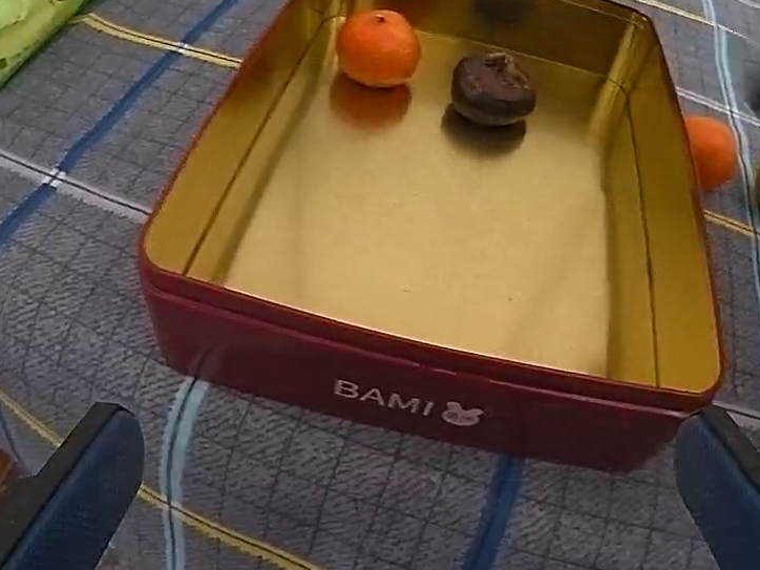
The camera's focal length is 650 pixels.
### Is the dark brown fruit located at (493, 88) too wide to fit between gripper fingers opened all the way to 100 mm? Return a boolean.
False

### Estimate the width of the orange tangerine located at (376, 48): is it below 20 mm? Return a boolean.
False

### Seen from the wrist camera, is moving the checked cloth located at (4, 248) toward the orange tangerine located at (376, 48) a move to the right or to the left?
right

